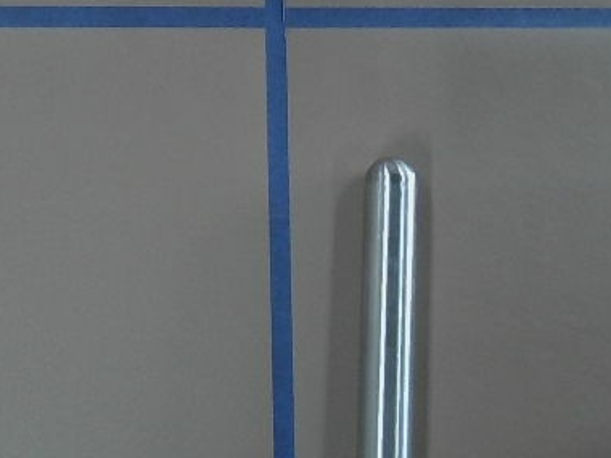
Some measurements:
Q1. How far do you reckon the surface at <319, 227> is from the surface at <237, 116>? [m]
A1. Approximately 0.064 m.

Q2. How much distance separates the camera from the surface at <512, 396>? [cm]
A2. Roughly 36.9 cm.

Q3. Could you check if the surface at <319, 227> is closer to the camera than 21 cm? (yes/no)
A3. No

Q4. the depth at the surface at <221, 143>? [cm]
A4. Somewhere near 34.2 cm.

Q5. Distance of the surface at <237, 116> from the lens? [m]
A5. Somewhere near 0.343 m.

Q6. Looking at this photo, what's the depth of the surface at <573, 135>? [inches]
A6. I'd say 14.4 in.

